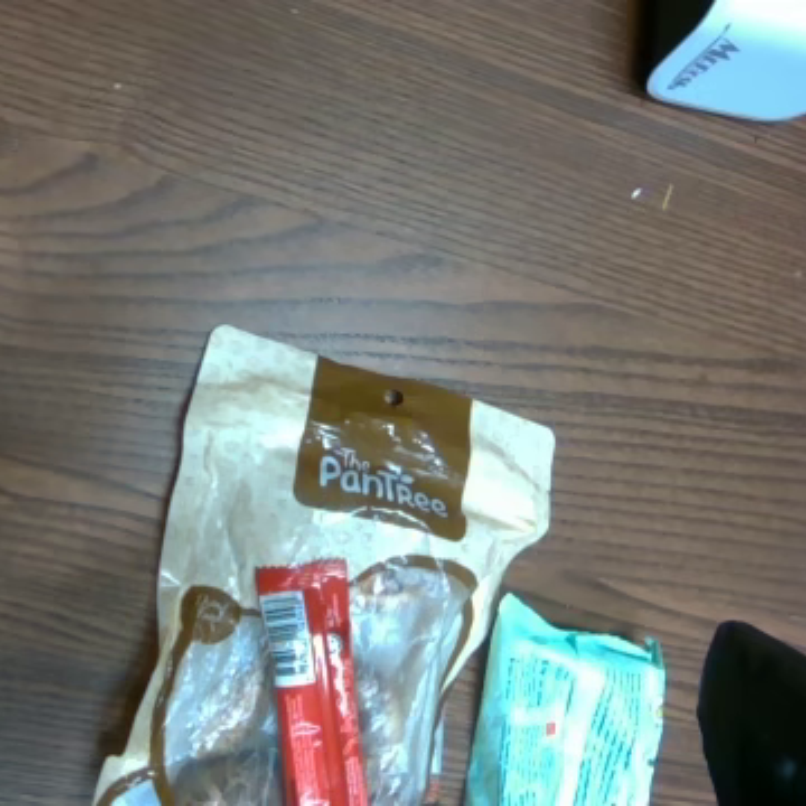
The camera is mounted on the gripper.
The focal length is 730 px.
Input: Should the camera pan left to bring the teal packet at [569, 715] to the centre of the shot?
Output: no
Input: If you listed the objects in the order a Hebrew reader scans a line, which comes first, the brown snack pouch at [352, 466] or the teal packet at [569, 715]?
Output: the teal packet
